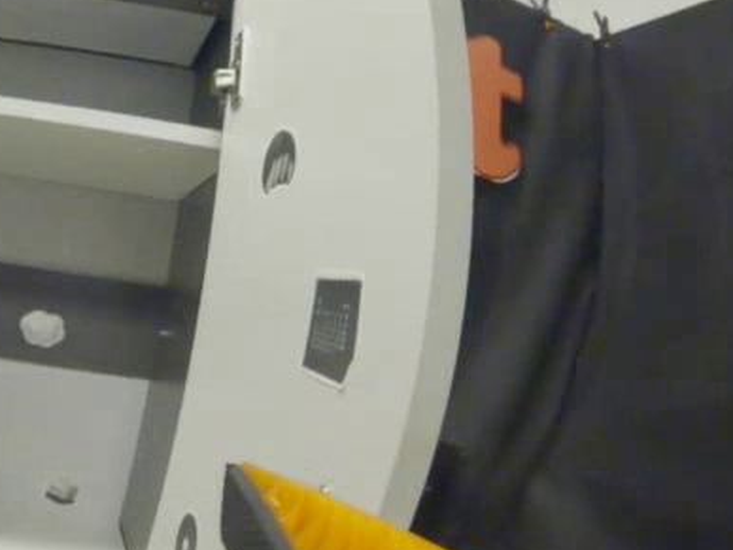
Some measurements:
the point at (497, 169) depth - 103 cm
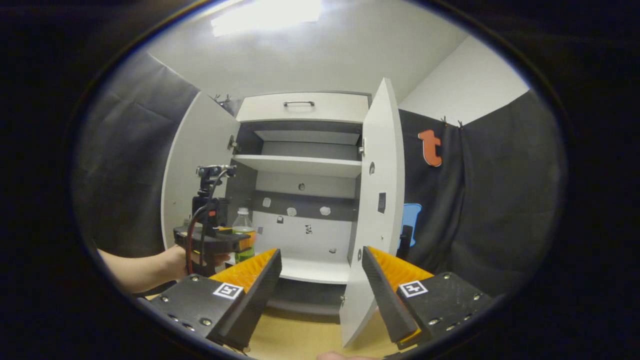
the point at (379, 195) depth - 30 cm
